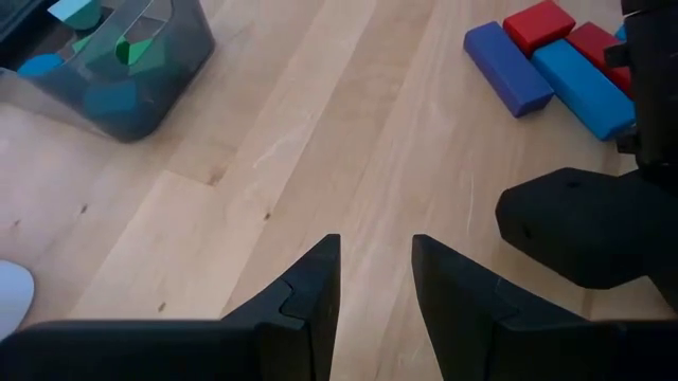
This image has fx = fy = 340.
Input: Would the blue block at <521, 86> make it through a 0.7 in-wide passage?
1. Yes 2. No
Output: 2. No
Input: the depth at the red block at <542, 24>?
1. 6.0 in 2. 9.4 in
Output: 2. 9.4 in
